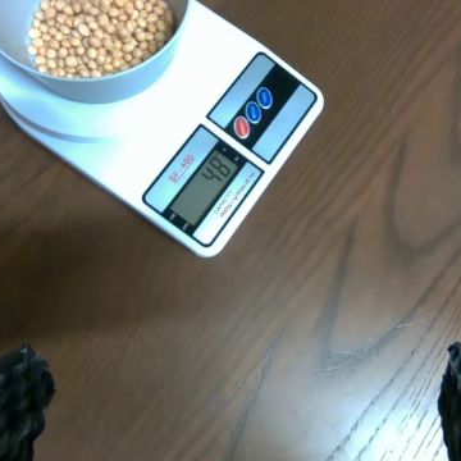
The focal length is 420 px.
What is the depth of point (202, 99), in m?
0.288
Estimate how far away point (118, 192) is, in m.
0.268
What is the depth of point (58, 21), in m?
0.258
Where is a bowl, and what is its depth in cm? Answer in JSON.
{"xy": [76, 88], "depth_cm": 22.7}
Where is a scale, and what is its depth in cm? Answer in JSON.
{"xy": [185, 147], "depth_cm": 28.0}
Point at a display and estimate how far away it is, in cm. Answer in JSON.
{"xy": [218, 170], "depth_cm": 28.3}
